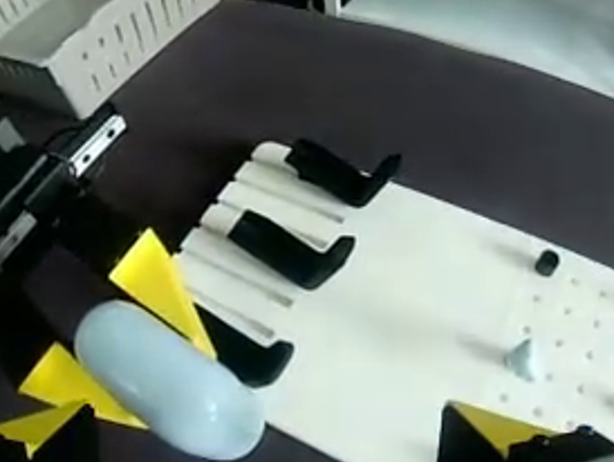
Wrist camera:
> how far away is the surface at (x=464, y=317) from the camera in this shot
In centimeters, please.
23.6cm
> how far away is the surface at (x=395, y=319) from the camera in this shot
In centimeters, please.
23.9cm
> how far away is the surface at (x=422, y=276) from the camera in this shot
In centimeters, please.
25.2cm
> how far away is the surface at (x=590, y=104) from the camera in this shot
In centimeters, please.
33.5cm
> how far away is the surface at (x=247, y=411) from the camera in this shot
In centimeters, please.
11.1cm
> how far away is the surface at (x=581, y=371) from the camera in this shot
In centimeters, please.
21.0cm
